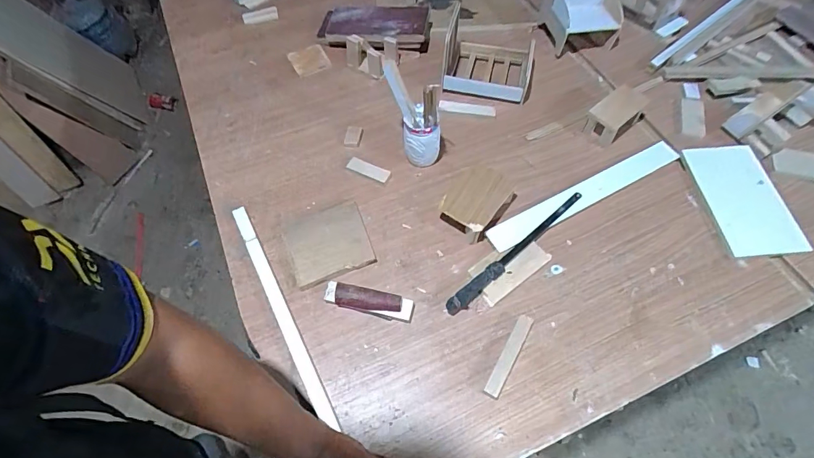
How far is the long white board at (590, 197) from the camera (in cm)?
72.7
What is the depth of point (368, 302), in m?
0.615
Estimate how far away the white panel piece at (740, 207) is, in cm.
70.5
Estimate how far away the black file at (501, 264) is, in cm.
66.3
